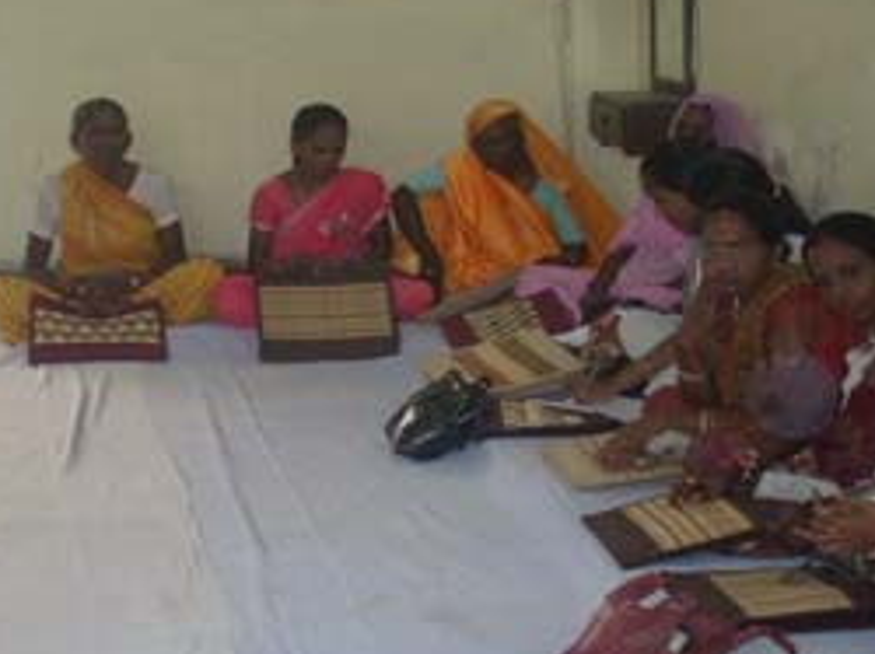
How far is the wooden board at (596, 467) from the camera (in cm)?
560.5
